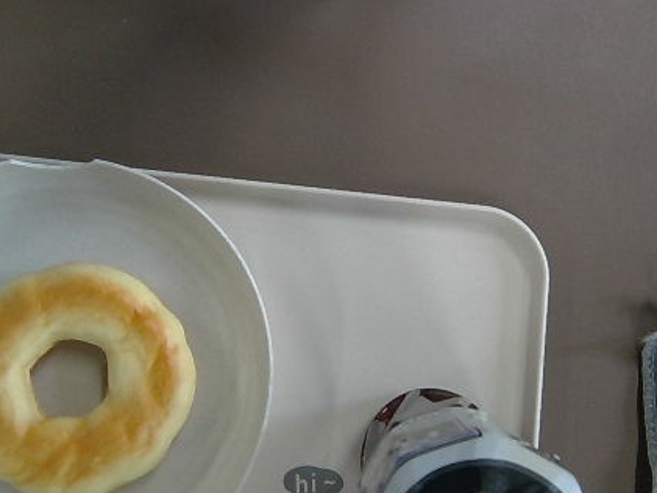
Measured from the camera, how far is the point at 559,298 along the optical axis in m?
0.354

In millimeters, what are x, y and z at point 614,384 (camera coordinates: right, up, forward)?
(141, -68, 347)

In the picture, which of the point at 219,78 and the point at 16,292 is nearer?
the point at 16,292

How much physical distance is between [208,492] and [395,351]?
0.108 metres

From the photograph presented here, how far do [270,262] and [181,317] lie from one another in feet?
0.163

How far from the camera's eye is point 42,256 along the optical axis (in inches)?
14.06

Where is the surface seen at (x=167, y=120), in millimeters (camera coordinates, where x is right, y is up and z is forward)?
(-82, 64, 376)

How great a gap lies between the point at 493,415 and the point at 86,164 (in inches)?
8.95

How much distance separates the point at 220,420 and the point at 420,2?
0.773ft

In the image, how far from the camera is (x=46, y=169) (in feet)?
1.138

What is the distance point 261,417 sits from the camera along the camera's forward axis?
0.332 meters

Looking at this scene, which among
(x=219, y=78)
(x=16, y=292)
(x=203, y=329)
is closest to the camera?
(x=16, y=292)

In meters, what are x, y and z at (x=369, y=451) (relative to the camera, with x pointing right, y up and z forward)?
(0.018, -0.091, 0.320)

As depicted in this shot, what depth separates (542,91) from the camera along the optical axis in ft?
1.209

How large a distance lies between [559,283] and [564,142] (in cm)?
7.3

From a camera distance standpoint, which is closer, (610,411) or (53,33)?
(610,411)

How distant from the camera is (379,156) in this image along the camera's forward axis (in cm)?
36.8

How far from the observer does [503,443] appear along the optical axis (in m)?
0.200

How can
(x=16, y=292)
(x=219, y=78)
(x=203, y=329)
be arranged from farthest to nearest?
(x=219, y=78)
(x=203, y=329)
(x=16, y=292)

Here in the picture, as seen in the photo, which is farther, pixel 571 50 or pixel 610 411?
pixel 571 50

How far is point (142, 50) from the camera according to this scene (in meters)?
0.382

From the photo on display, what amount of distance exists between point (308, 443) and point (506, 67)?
0.216 metres

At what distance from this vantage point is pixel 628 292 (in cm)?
35.3
